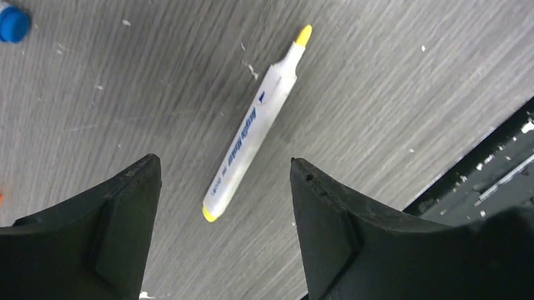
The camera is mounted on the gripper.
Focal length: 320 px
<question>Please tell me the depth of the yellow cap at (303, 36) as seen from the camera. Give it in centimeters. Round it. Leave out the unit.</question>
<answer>13</answer>
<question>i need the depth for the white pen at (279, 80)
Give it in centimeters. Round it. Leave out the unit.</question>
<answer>14</answer>
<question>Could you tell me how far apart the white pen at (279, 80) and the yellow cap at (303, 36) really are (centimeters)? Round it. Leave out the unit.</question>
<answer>2</answer>
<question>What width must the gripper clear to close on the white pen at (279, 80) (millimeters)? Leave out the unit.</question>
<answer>12</answer>
